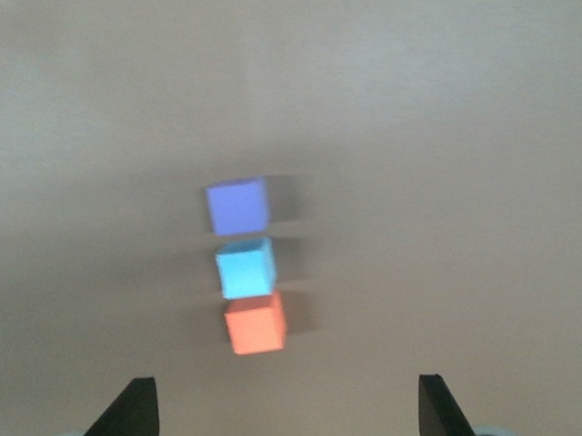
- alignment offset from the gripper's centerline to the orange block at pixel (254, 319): Left 6.8 cm / down 11.6 cm
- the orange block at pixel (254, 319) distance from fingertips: 42.6 cm
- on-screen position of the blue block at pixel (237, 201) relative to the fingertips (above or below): Above
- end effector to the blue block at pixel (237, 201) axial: 38.2 cm
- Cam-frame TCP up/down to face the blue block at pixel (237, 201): Up
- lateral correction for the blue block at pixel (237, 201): Left
